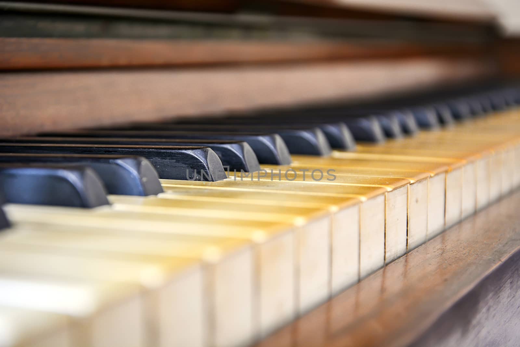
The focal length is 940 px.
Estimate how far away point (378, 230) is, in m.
0.27
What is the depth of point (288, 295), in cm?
23.3
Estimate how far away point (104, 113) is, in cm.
36.9
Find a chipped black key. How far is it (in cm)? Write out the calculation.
Pixel: (222, 149)
Edge pixels: (0, 139), (256, 155)
Apparent size = √((256 − 0)² + (155 − 139)²) = 256 px
Actual size ≈ 8.3 cm
Distance = focal length × actual size / apparent size = 940 × 8.3 / 256 = 30.5 cm
